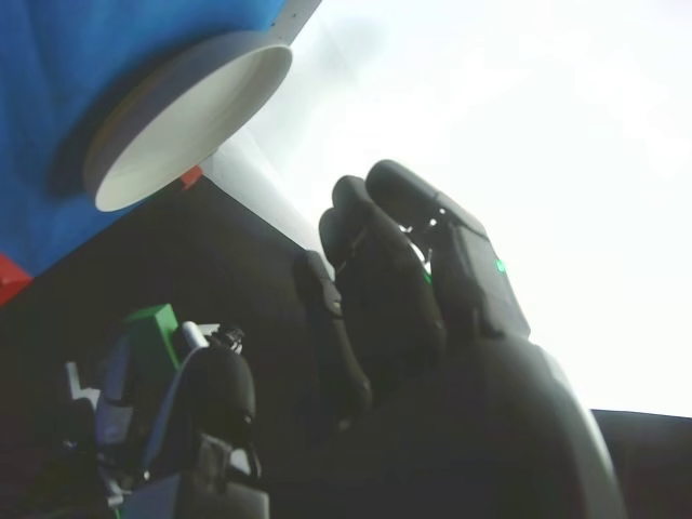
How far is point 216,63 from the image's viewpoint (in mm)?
200
